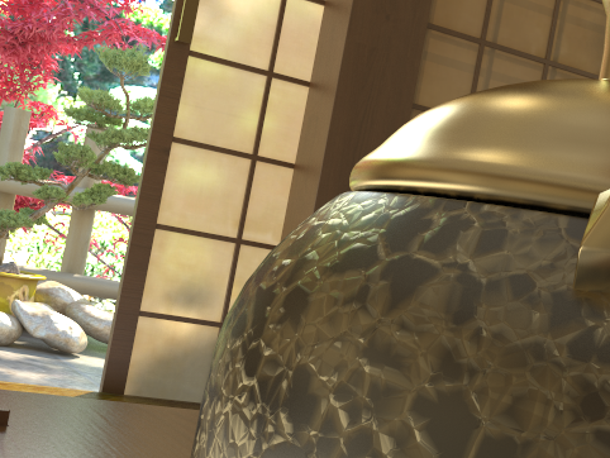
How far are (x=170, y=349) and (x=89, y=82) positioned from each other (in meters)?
6.42

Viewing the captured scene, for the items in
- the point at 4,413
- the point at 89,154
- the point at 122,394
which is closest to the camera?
the point at 4,413

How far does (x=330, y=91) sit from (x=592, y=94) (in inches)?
119

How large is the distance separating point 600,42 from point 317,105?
106 cm

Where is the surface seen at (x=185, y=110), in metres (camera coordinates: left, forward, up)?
(0.34, 3.21, 0.34)

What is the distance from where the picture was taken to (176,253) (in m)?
3.22

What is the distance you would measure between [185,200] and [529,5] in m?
1.27

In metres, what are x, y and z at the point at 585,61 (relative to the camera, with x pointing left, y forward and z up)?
(-0.92, 3.66, 0.55)

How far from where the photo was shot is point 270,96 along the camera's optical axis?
3.32 meters

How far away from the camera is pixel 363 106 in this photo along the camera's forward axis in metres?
3.22

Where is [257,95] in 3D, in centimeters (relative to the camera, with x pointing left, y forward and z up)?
(14, 330, 39)

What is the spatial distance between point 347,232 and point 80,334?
4475 mm

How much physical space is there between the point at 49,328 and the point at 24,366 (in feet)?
1.51

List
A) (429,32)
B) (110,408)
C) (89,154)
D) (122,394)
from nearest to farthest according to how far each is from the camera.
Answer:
(110,408) → (122,394) → (429,32) → (89,154)

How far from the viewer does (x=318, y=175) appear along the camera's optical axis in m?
3.19

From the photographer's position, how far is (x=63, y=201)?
16.7ft

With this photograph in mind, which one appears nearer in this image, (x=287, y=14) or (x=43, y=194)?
(x=287, y=14)

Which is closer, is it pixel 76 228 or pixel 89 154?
pixel 89 154

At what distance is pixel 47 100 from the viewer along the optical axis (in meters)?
9.20

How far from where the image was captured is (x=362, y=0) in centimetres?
320

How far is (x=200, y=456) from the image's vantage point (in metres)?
0.22

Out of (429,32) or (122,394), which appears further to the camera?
(429,32)

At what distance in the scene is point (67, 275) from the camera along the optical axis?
5.61m
